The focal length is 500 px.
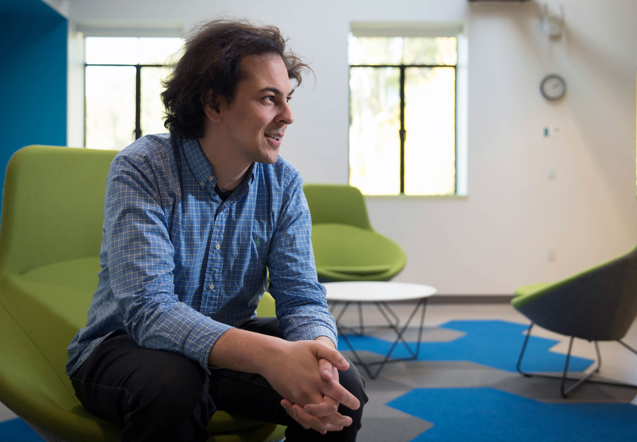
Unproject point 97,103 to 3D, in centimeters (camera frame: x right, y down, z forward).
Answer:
(-221, -118, 499)

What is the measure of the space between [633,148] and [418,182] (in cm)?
202

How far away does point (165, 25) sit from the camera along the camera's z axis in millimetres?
4809

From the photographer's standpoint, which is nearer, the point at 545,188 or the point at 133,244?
the point at 133,244

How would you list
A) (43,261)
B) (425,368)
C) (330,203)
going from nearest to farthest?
(43,261)
(425,368)
(330,203)

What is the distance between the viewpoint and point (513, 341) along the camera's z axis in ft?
10.5

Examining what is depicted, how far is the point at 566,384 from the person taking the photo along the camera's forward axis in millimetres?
2375

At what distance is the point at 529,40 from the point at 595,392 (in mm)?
3546

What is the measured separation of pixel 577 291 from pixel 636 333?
6.53 ft

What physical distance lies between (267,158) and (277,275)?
27 cm

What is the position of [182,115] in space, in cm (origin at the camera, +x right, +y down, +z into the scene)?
(-32, -25, 117)

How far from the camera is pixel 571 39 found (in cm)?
470

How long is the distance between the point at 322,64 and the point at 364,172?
1117 millimetres

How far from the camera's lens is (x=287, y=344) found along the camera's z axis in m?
0.87

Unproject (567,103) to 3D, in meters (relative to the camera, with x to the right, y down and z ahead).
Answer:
(2.36, -1.12, 4.72)

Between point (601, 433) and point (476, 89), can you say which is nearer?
point (601, 433)

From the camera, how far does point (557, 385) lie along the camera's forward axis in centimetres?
237

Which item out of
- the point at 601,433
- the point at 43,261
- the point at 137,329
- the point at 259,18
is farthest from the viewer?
the point at 259,18

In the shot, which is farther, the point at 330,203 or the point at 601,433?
the point at 330,203

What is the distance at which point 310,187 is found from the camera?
3.68m

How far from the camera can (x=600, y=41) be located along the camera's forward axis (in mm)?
4703

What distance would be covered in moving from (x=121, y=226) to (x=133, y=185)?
0.09 meters

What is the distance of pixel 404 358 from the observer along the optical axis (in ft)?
9.14
